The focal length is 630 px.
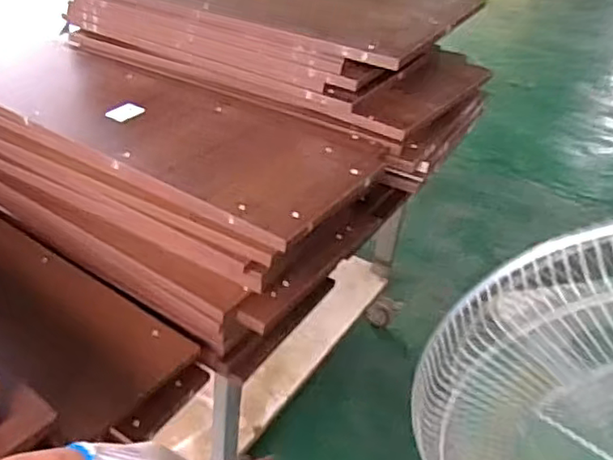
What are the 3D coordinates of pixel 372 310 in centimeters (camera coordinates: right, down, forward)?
(20.7, 26.8, 219.3)

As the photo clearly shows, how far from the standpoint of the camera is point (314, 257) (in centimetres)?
99.9

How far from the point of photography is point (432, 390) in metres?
0.636

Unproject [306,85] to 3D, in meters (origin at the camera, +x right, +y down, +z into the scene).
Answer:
(-0.005, -0.252, 1.132)

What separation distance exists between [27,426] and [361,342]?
1.574 metres

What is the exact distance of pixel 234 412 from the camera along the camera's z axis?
4.330ft

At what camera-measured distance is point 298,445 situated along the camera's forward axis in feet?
5.487

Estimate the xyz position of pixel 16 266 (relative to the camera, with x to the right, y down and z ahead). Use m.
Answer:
(-0.489, 0.062, 1.001)

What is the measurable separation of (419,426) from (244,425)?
0.959 metres

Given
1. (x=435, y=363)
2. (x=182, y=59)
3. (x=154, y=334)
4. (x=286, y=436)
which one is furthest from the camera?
(x=286, y=436)

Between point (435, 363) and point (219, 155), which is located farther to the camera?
point (219, 155)

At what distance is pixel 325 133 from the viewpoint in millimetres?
1085

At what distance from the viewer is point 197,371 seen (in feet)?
3.113

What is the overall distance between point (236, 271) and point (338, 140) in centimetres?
31.5

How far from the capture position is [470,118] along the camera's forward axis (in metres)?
1.309

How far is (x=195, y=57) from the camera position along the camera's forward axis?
122.0 cm

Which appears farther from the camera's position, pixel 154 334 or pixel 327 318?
pixel 327 318

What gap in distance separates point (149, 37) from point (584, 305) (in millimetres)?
986

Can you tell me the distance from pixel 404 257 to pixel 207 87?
1.433 meters

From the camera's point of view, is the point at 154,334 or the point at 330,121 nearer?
the point at 154,334

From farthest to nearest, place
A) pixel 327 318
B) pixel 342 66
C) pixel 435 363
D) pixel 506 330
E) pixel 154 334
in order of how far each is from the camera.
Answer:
pixel 327 318 > pixel 342 66 > pixel 154 334 > pixel 435 363 > pixel 506 330

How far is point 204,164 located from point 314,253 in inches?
8.58

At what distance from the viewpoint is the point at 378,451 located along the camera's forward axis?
1735 millimetres
